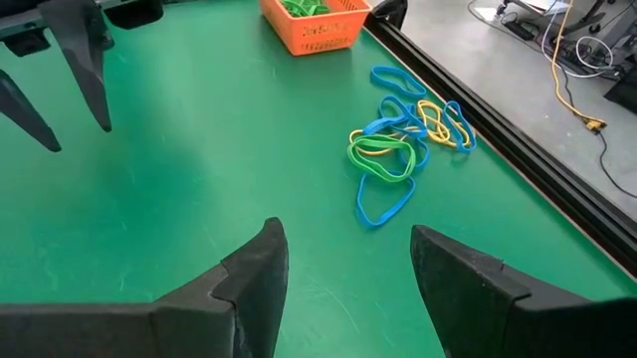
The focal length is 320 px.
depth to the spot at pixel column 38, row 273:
8.6 inches
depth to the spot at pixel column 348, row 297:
9.3 inches
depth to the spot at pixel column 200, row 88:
14.0 inches
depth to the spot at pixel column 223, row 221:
10.3 inches
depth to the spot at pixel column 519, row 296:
2.4 inches
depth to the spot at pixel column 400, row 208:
11.3 inches
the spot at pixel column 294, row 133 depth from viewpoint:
13.0 inches
